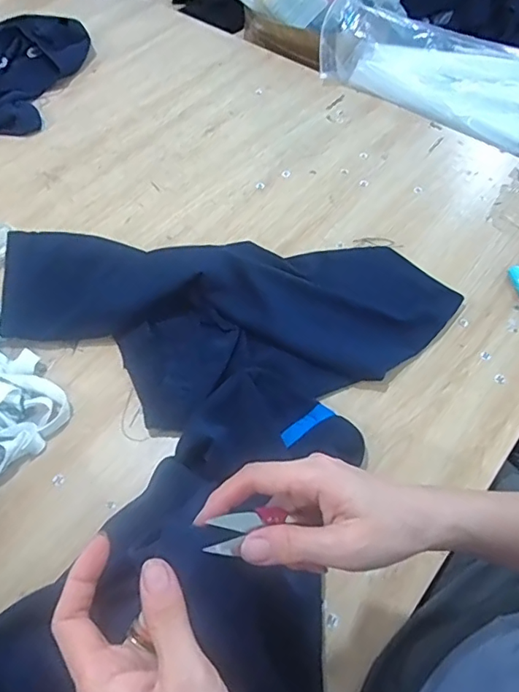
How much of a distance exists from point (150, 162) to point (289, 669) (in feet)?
2.220

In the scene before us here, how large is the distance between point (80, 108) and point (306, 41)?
407mm

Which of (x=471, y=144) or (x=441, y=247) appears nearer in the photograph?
(x=441, y=247)

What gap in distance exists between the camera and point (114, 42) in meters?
0.983

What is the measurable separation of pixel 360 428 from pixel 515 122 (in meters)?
0.583

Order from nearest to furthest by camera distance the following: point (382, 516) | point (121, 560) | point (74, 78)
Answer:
1. point (382, 516)
2. point (121, 560)
3. point (74, 78)

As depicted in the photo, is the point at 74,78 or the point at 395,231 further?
the point at 74,78

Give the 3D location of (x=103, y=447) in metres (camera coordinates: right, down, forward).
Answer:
(-0.168, 0.109, 0.578)

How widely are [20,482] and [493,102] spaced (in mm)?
852

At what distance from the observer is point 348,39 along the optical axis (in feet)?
2.667

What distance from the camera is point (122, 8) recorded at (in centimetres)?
102.8

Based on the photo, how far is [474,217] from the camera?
689 mm

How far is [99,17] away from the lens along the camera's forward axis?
1.021 meters

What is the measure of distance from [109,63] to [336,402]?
75.1cm

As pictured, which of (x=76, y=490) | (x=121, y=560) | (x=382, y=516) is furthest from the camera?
(x=76, y=490)

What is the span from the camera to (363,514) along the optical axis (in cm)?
29.5

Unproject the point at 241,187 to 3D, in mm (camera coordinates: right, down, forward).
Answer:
(-27, -237, 756)

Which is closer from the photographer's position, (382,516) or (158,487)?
(382,516)

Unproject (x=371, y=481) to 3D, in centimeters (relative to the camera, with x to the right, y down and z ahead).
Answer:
(6.8, 8.0, 31.4)

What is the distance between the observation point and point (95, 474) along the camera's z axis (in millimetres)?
565

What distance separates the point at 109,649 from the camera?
274 millimetres

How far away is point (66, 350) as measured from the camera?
63.8 cm

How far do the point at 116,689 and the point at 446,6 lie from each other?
43.82 inches
